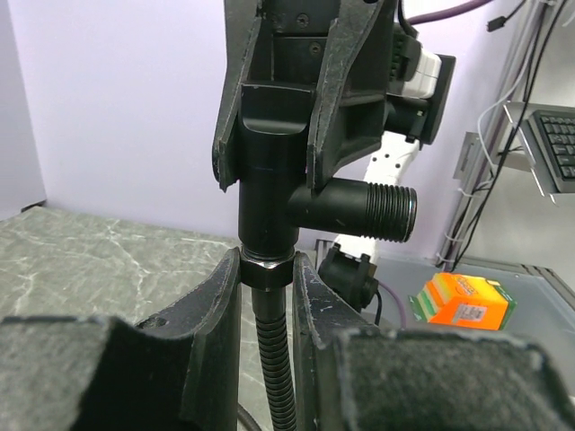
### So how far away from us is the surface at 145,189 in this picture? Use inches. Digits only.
33.9

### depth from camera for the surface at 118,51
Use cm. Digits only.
73.2

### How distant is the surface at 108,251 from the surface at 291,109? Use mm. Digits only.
732

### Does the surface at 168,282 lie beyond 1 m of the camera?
no

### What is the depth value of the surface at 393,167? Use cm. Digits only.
50.9

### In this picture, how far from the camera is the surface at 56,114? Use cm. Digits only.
81.0

